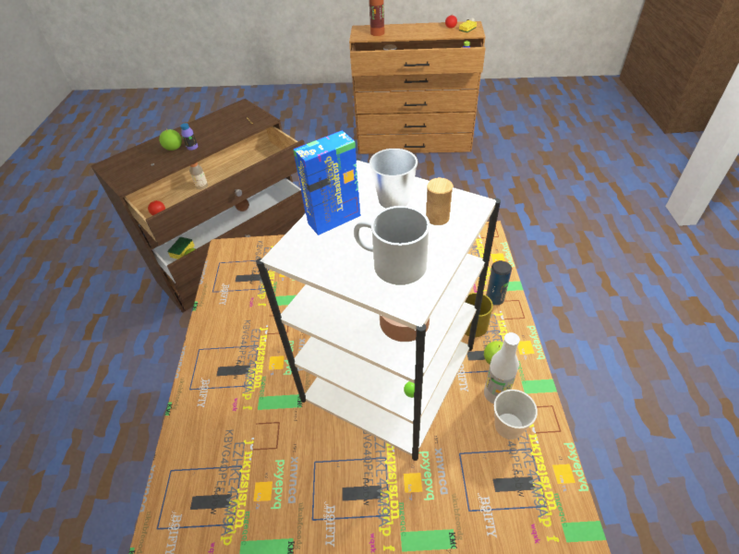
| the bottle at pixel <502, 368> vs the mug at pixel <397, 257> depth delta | 32.4 cm |
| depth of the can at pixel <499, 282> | 128.9 cm |
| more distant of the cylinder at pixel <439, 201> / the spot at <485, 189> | The spot at <485, 189> |
